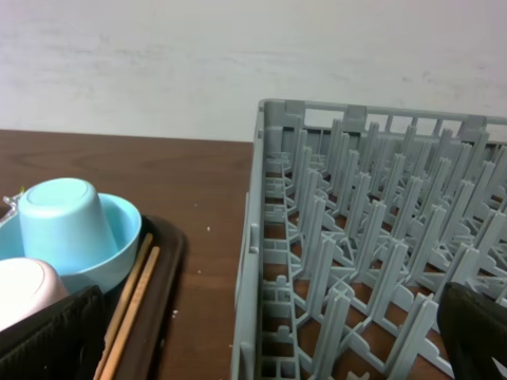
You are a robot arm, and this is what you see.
<question>Which way should a virtual pan shift the view, right or left, so that the pale blue cup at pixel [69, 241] drifts toward the edge?</question>
<answer>Right.</answer>
<question>If the gripper slid straight sideways into the pale blue cup, which side of the pale blue cup, as the camera sees it, would not take the hit, right or left?</question>
<answer>Left.</answer>
